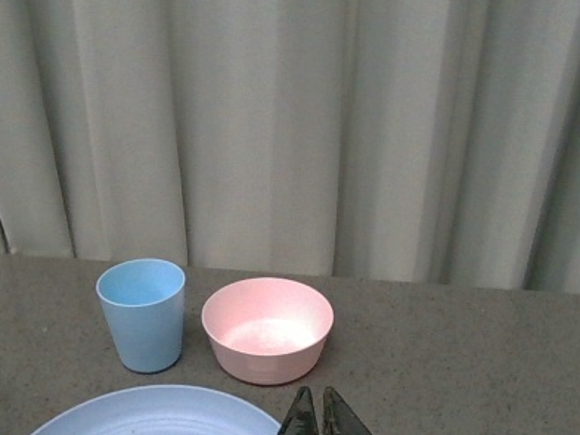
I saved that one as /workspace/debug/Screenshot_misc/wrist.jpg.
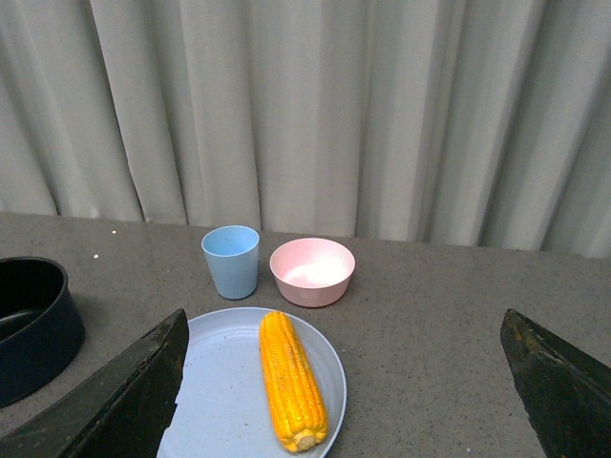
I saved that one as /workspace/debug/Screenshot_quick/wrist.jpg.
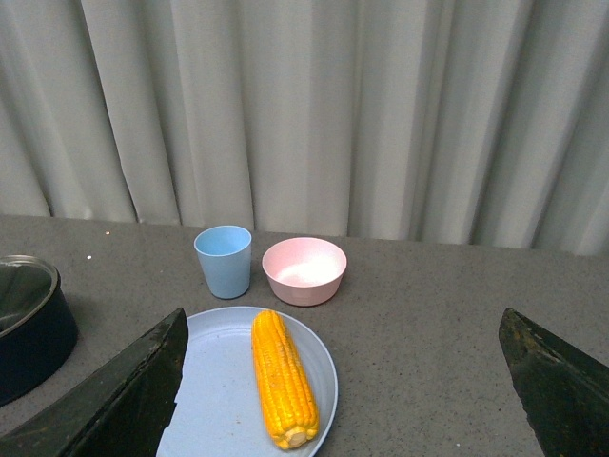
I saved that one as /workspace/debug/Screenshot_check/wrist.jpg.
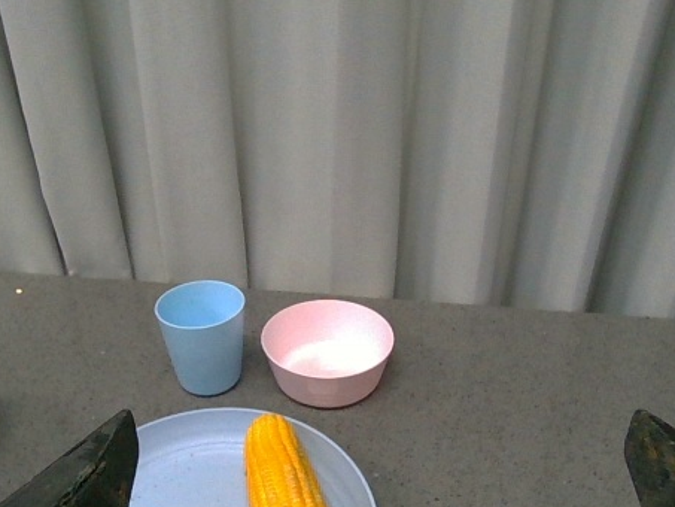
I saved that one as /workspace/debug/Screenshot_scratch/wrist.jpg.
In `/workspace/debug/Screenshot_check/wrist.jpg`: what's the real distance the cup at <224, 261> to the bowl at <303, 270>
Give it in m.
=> 0.142
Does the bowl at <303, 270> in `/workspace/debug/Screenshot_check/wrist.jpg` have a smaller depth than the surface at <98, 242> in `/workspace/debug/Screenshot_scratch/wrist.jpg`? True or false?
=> True.
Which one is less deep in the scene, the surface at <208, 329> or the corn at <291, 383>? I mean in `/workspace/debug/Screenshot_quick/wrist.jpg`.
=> corn at <291, 383>
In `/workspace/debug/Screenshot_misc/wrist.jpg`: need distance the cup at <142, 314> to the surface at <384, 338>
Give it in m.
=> 0.241
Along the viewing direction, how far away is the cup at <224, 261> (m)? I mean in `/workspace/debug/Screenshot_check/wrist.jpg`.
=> 0.490
